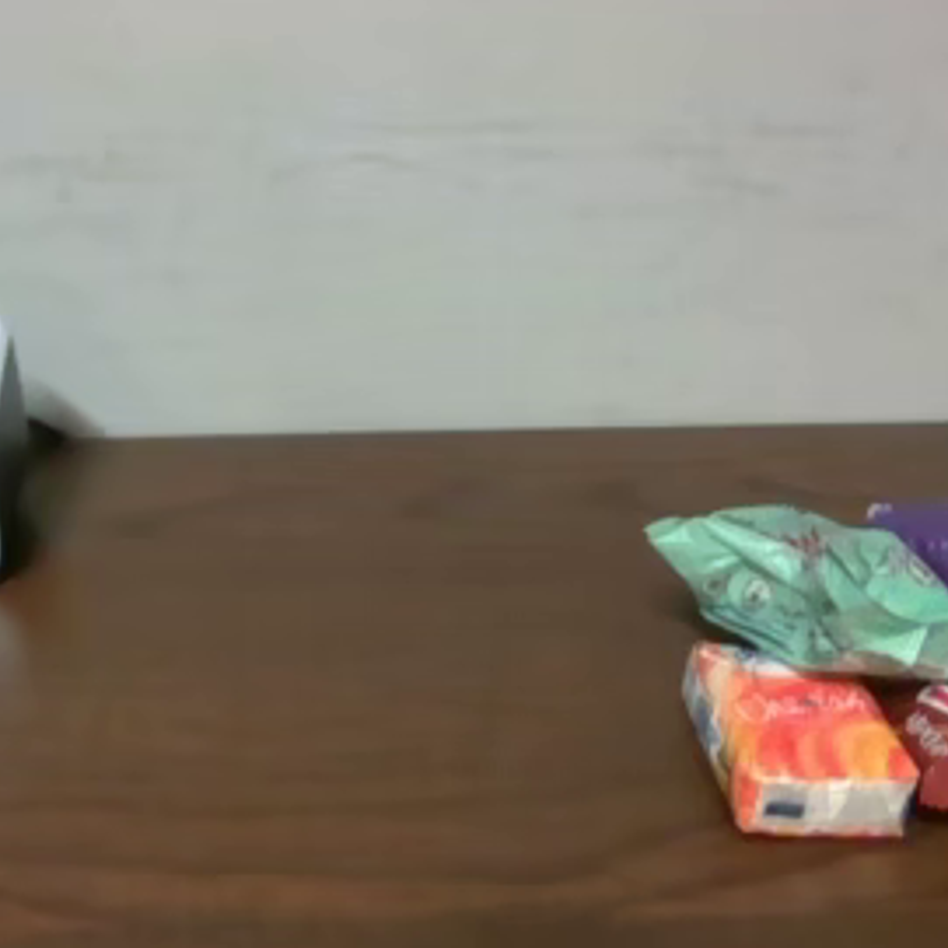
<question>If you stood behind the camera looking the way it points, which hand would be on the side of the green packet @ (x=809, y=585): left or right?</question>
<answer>right</answer>
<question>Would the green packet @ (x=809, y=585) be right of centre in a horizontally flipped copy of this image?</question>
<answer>no</answer>
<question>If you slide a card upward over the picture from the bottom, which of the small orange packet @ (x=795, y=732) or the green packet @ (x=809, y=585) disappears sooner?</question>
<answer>the small orange packet</answer>
